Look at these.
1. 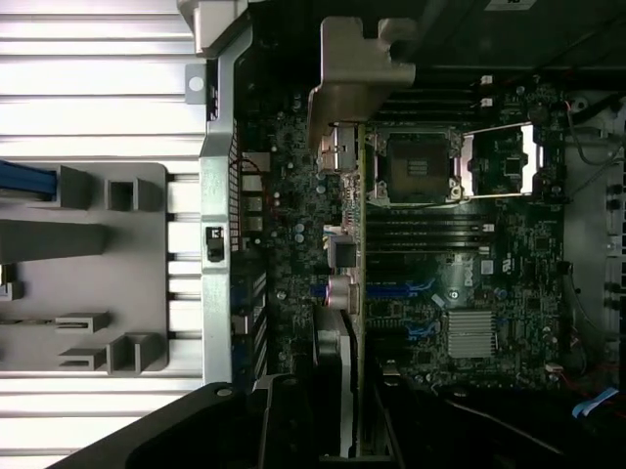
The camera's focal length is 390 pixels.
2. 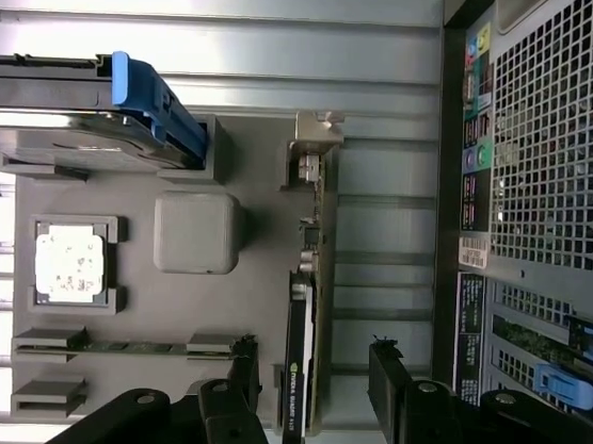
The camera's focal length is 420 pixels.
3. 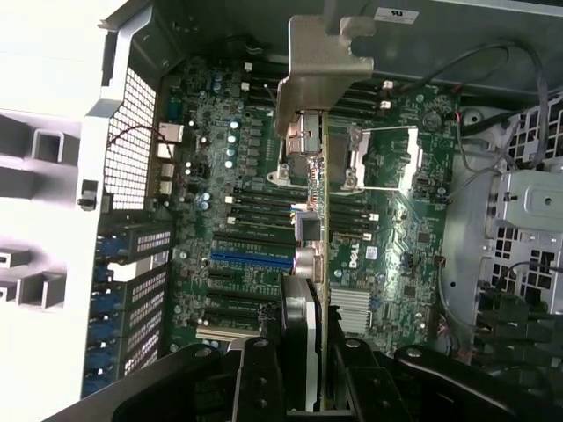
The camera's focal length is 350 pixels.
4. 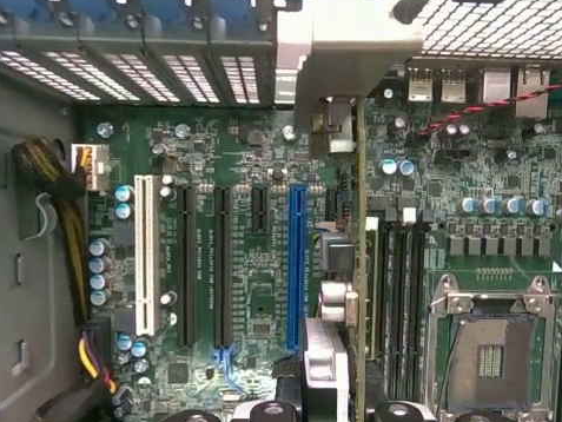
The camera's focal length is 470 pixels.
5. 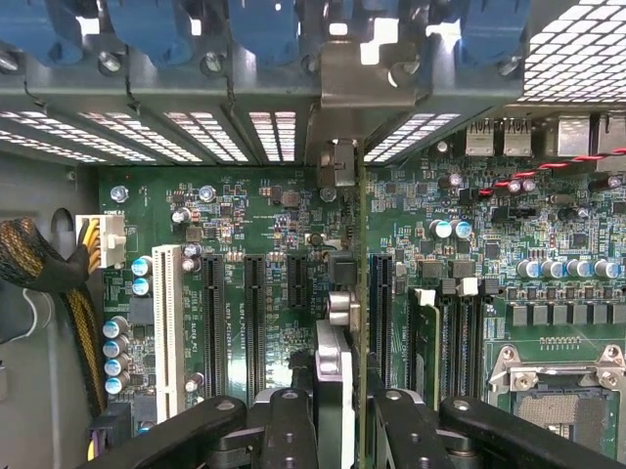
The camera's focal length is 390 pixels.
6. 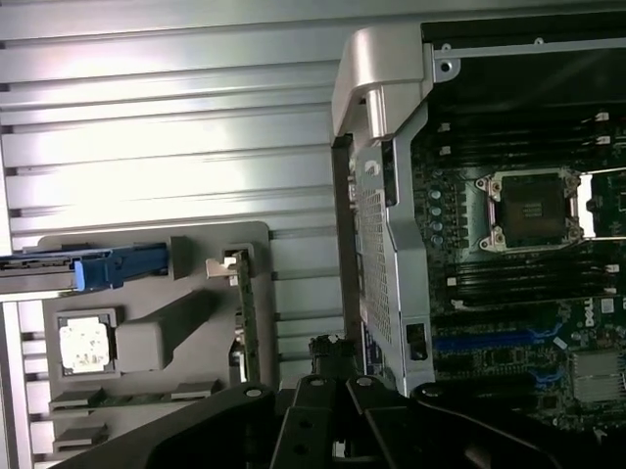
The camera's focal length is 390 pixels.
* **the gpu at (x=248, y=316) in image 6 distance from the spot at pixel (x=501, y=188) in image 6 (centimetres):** 25.2
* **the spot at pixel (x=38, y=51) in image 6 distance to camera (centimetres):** 36.2
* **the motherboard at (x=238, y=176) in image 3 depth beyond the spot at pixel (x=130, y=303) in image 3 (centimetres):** 9.2
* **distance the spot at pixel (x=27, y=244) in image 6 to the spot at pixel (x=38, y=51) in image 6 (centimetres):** 18.4
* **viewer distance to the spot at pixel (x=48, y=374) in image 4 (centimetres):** 22.8
